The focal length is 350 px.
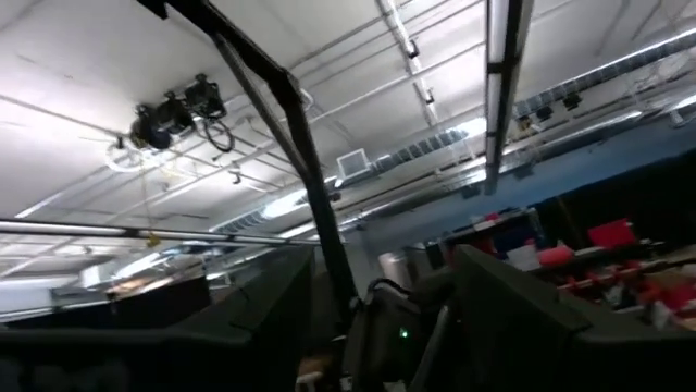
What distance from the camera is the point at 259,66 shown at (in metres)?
0.67

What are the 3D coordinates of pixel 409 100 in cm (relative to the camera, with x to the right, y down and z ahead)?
(61.0, -99.0, 356.3)

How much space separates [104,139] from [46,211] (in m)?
1.45

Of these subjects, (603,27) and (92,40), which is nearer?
(92,40)

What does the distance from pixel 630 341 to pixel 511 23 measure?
1.88 m

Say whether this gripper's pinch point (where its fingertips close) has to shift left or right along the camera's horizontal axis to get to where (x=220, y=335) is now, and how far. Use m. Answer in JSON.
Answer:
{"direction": "left", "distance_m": 0.031}

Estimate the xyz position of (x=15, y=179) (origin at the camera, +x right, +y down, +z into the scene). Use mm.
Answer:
(-2755, -157, 2862)

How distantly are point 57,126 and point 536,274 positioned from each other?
3328mm

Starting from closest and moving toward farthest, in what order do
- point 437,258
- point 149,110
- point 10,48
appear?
point 10,48 < point 149,110 < point 437,258

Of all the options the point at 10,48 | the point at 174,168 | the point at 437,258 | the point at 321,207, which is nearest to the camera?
the point at 321,207

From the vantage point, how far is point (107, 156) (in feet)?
9.65

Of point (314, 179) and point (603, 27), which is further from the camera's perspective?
point (603, 27)

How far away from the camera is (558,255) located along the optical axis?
1949 mm

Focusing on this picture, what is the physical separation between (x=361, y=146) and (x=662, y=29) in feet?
10.71

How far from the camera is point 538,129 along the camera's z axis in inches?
175.07

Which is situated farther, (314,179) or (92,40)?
(92,40)

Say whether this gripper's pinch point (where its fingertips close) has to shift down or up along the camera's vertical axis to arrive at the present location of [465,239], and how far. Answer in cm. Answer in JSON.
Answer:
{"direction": "down", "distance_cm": 48.6}

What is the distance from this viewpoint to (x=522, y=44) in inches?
70.36

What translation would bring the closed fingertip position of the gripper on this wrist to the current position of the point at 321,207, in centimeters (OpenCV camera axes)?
(-6.6, 0.0, 58.3)

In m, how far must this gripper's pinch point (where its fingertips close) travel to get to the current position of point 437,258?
4.94

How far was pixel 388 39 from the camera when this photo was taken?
2.70m

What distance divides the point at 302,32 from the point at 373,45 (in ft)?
1.98

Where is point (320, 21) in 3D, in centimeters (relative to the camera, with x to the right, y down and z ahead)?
(-19.6, -118.7, 234.1)

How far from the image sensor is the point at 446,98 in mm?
3678

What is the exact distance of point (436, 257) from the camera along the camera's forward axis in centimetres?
484.9

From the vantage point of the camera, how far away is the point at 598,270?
1.85 meters

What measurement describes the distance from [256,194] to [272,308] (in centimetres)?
472.4
